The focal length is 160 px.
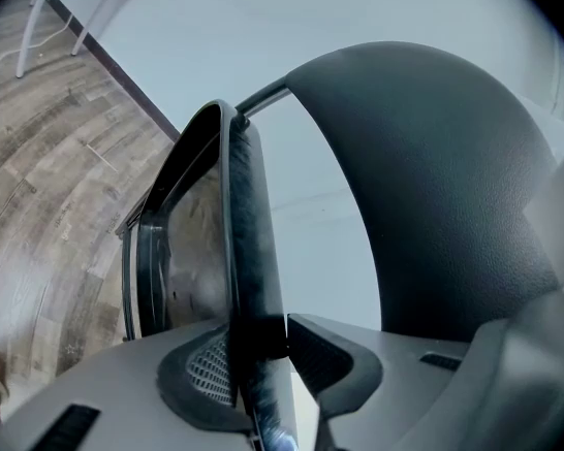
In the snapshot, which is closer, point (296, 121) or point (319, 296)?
point (319, 296)

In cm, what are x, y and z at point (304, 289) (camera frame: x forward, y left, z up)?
(73.9, -11.5, -32.0)

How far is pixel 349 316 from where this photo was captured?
1.970 feet

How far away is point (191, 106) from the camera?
73.4 centimetres

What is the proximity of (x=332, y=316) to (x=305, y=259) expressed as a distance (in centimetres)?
30.2

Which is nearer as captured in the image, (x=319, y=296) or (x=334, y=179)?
(x=319, y=296)

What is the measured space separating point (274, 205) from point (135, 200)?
0.739 metres

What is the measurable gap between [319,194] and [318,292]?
0.488m

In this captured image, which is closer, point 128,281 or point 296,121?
point 128,281

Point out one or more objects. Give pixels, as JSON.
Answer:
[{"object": "chair", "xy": [247, 234]}]

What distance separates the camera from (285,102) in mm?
773

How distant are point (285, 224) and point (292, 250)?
0.138 meters

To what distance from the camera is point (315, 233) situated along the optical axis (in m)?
0.763

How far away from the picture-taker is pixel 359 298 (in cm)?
62.0

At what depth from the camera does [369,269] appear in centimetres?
66.5

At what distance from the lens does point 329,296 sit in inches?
26.86

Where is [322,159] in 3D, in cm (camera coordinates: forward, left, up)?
(94.7, -25.9, 41.8)

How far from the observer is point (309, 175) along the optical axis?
91.4 centimetres
